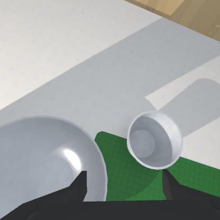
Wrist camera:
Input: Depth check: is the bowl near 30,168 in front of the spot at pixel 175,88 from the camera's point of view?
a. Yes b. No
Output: a
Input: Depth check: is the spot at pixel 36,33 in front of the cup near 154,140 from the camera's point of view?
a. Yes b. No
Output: b
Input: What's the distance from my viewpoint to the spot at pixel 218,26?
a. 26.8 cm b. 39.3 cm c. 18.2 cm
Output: b
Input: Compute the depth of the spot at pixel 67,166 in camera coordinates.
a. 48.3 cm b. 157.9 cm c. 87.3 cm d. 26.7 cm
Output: d
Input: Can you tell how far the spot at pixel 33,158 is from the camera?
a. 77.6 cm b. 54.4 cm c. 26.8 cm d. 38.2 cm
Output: c
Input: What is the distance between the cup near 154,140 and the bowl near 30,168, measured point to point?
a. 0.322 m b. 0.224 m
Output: b
